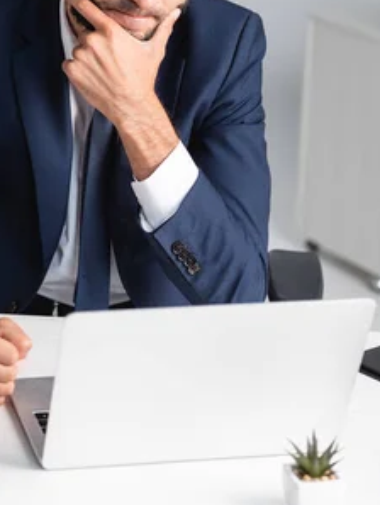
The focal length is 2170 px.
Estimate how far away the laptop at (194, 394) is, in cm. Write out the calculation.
Opposite edges: (13, 394), (358, 373)
Physical size ≈ 35.6 cm
Size in pixels = sqrt((358 - 13)^2 + (394 - 373)^2) = 346 px
Depth = focal length * physical size / size in pixels = 2170 * 35.6 / 346 = 223.3 cm
